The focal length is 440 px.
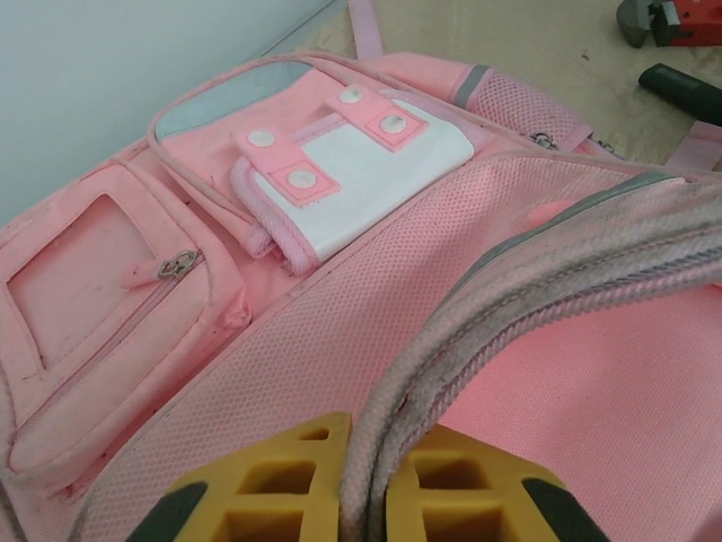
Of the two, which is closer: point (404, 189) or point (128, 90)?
point (404, 189)

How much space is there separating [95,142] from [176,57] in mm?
113

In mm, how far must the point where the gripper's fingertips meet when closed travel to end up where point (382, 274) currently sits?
89

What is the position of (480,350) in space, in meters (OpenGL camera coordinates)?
(0.019, -0.013, -0.068)

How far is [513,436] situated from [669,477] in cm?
4.9

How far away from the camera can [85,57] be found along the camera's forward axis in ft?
1.19

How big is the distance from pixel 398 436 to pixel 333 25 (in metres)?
0.48

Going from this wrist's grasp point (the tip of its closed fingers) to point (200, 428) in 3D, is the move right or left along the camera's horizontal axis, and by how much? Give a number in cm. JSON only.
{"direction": "left", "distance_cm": 5.3}

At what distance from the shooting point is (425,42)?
16.54 inches

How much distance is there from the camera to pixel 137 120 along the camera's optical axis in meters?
0.42

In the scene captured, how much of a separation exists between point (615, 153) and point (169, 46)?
0.40 metres

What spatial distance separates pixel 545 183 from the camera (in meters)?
0.20

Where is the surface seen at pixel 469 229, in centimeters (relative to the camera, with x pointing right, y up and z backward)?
(4.9, 1.7, -19.0)

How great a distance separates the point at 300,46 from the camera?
440 mm

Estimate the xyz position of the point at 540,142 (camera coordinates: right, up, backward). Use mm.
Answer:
(105, 71, -248)

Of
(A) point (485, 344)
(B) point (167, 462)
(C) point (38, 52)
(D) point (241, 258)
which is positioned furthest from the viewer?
(C) point (38, 52)

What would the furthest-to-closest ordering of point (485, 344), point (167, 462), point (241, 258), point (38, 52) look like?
point (38, 52) > point (241, 258) > point (167, 462) > point (485, 344)

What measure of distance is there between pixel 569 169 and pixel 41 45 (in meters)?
0.39

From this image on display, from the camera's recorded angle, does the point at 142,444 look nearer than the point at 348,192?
Yes

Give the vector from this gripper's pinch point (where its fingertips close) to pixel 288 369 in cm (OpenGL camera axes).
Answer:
(-2.5, -0.2, -6.3)

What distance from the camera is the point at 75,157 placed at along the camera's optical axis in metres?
0.39

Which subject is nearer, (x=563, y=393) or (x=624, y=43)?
(x=563, y=393)

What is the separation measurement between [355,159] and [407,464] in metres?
0.17

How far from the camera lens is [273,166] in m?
0.21

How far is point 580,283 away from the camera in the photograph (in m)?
0.07

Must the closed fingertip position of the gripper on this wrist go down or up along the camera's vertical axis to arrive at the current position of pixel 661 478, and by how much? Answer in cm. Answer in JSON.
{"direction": "down", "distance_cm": 3.5}

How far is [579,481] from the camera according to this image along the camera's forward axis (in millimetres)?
147
